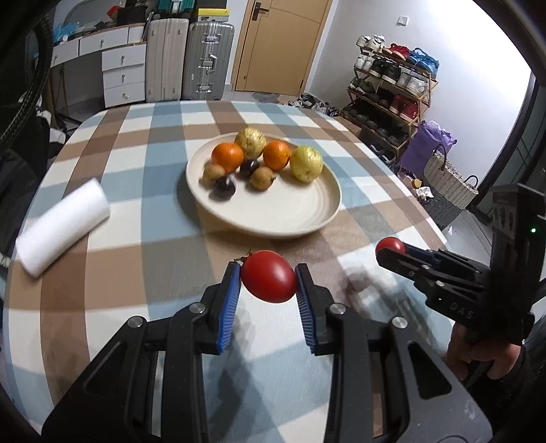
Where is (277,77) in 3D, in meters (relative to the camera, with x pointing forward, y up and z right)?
(1.949, 1.496, 0.105)

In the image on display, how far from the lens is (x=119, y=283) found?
14.6cm

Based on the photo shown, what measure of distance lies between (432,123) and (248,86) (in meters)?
1.767

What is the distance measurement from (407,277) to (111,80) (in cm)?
174.6

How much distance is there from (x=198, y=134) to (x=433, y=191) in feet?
3.519

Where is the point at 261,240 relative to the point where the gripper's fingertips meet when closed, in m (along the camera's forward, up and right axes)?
(0.087, 0.008, -0.006)

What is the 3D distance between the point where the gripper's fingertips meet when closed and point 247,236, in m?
0.089

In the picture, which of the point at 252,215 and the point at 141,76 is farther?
the point at 141,76

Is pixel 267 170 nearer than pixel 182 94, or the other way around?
pixel 267 170

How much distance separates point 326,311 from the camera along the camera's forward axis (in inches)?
2.97

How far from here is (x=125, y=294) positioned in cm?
14.1

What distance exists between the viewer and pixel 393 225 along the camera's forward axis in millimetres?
288

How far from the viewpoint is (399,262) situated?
15.8cm

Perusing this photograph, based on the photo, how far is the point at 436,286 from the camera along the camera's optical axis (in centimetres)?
11.8

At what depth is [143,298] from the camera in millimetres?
145

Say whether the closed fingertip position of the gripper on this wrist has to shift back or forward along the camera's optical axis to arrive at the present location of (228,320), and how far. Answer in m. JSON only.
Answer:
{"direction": "back", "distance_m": 0.052}

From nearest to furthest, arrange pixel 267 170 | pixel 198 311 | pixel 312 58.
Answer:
pixel 198 311, pixel 267 170, pixel 312 58

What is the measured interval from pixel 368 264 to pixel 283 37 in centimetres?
229.8

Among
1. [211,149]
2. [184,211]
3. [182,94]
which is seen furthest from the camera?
[182,94]

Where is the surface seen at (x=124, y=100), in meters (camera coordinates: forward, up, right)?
(1.100, 0.836, -1.048)

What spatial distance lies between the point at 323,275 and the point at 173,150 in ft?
0.888

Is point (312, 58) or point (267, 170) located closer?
point (267, 170)

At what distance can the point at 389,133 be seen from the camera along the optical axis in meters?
1.289

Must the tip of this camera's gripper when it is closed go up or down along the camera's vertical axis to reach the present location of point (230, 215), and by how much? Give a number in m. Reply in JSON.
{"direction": "up", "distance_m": 0.034}

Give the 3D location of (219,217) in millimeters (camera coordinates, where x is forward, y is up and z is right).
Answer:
(190, -3, -44)

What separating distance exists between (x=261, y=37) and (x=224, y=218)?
2170 millimetres

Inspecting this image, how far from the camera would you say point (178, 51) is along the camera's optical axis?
102.4 cm
